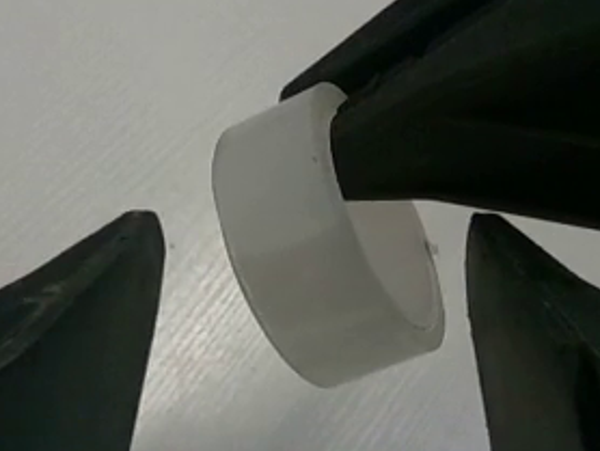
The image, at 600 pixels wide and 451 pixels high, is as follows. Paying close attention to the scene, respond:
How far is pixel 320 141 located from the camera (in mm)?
141

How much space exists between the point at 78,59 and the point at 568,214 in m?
0.286

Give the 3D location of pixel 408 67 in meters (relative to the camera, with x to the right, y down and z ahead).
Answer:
(0.018, -0.027, 0.140)

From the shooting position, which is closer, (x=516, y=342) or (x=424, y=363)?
(x=516, y=342)

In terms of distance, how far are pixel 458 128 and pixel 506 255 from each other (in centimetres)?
3.1

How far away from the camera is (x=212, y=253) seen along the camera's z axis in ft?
1.204

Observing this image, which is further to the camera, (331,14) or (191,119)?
(331,14)

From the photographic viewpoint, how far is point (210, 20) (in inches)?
16.18

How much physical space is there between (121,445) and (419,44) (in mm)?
80

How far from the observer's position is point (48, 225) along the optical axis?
35.4 centimetres

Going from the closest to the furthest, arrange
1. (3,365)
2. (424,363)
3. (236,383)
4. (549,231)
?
1. (3,365)
2. (236,383)
3. (424,363)
4. (549,231)

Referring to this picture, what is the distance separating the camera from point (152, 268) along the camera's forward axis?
5.76 inches

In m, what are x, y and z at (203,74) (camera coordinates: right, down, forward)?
(-0.045, -0.072, 0.398)

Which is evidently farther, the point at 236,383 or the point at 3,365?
the point at 236,383

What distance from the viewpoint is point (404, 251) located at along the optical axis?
0.153 meters

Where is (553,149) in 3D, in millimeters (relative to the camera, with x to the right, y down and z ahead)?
(43, -13, 142)

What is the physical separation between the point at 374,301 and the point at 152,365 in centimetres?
22.2

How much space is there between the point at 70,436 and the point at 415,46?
84mm

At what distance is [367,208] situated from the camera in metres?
0.150

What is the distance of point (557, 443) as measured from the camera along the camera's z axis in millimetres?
86

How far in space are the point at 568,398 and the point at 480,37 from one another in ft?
0.220

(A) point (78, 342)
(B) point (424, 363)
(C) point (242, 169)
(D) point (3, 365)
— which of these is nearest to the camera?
(D) point (3, 365)

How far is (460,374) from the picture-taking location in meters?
0.374
